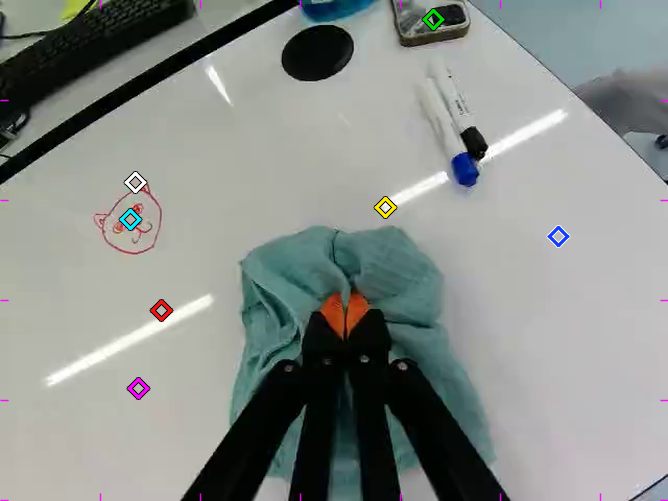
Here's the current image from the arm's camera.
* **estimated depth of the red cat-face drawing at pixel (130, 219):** 27.9 centimetres
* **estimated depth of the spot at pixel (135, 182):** 29.2 centimetres
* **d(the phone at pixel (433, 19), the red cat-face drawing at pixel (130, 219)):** 41.3 centimetres
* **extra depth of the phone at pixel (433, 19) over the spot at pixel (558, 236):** 6.5 centimetres
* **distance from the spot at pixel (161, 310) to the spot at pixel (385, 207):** 24.4 centimetres
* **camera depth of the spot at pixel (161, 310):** 24.5 centimetres
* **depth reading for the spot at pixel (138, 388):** 22.8 centimetres
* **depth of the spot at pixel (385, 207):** 24.1 centimetres
